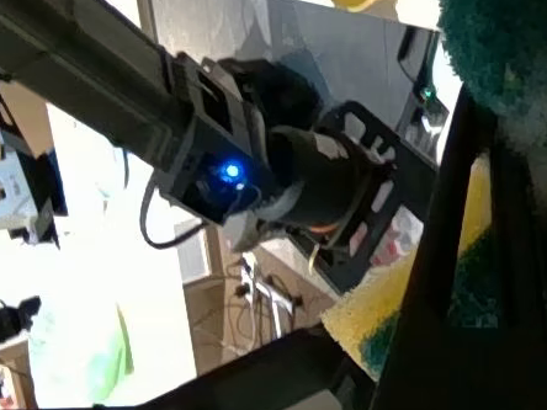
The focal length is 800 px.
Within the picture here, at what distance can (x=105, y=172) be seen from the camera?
159.3cm

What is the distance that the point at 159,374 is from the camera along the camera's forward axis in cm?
162.7

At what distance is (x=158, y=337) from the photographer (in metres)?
1.60

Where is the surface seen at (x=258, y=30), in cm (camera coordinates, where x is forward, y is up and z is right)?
(276.0, 60.3, -5.1)

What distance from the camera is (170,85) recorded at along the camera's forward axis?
56.8 centimetres

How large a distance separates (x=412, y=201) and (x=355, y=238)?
0.07m

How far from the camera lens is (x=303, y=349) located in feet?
1.25

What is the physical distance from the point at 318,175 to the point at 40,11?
0.29m

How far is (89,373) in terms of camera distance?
175.0 centimetres

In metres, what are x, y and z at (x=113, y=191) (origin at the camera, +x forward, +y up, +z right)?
(1.583, 0.030, -0.288)

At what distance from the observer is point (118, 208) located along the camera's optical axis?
158.2 cm

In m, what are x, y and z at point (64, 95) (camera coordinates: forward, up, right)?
(0.525, 0.069, -0.126)

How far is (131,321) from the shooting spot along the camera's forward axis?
170.1 cm

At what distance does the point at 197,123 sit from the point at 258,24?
224.7cm

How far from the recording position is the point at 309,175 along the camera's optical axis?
0.69 metres
